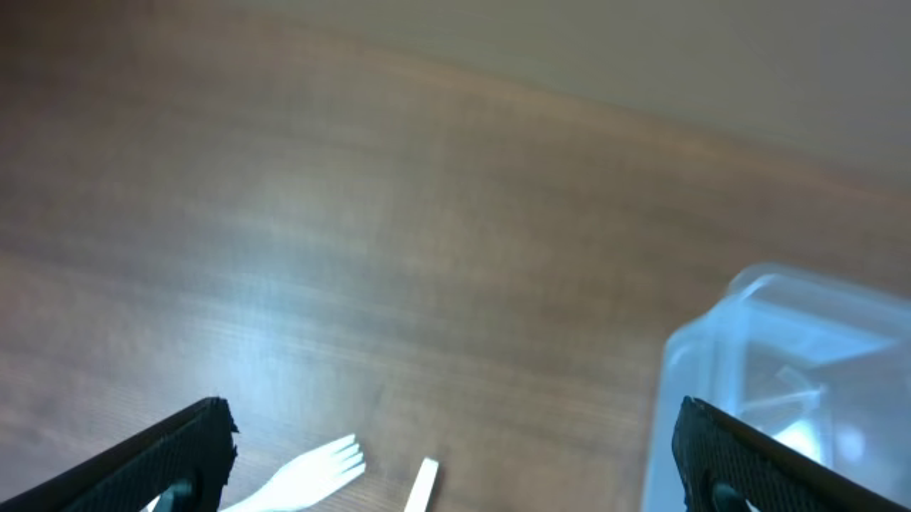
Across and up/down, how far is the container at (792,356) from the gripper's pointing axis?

Right: 23.1cm, down: 12.8cm.

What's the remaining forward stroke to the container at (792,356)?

18.3cm.

